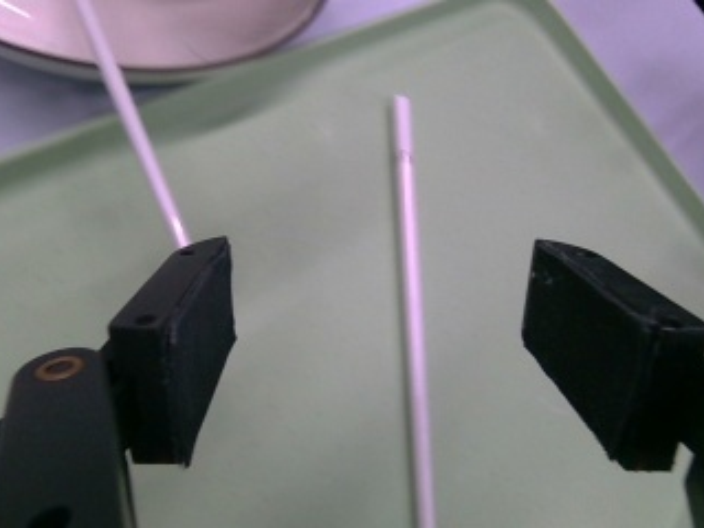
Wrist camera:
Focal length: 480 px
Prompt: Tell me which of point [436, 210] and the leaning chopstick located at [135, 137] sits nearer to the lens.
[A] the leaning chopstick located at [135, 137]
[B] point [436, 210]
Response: [A] the leaning chopstick located at [135, 137]

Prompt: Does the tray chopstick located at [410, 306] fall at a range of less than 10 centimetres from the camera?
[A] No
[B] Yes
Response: [A] No

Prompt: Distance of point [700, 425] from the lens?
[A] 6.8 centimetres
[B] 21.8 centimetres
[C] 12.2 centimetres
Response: [A] 6.8 centimetres

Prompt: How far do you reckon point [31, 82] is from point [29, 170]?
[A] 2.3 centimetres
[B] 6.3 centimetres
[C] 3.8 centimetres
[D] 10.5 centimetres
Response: [C] 3.8 centimetres

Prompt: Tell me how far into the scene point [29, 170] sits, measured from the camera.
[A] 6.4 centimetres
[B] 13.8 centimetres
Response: [B] 13.8 centimetres

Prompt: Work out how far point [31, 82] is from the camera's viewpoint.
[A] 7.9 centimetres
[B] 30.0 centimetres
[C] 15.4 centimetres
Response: [C] 15.4 centimetres

